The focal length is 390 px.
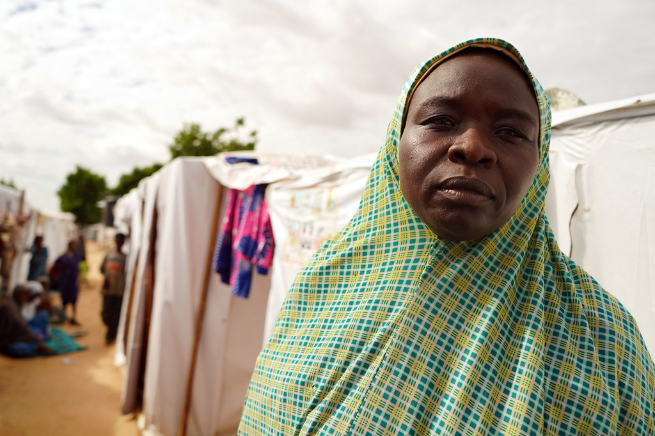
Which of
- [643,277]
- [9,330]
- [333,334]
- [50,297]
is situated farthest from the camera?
[50,297]

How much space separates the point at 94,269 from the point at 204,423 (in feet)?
66.8

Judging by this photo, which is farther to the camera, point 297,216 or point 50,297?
point 50,297

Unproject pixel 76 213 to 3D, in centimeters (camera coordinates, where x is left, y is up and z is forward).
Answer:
(2351, 45, 3694)

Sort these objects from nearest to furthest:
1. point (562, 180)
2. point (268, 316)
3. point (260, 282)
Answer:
point (562, 180) < point (268, 316) < point (260, 282)

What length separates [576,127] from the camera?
1.51 m

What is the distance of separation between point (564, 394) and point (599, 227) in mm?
893

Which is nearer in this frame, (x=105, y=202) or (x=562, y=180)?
(x=562, y=180)

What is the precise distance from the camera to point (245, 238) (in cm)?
319

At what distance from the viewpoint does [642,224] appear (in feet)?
4.31

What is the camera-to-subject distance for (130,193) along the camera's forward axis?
27.9 ft

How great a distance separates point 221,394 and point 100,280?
15.6 m

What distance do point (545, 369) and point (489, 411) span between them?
0.48 feet

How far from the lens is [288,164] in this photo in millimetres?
3680

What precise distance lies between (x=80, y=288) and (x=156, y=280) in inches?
482

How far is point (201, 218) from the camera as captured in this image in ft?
12.9

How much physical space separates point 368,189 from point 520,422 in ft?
2.13

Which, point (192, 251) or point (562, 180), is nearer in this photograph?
point (562, 180)

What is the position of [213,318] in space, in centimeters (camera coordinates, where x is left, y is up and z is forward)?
(113, -99, 389)

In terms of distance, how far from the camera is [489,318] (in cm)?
82

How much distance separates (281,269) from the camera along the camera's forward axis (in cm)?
271

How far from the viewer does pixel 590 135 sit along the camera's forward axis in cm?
147

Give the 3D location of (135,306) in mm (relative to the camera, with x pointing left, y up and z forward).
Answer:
(2347, -1082, 4816)
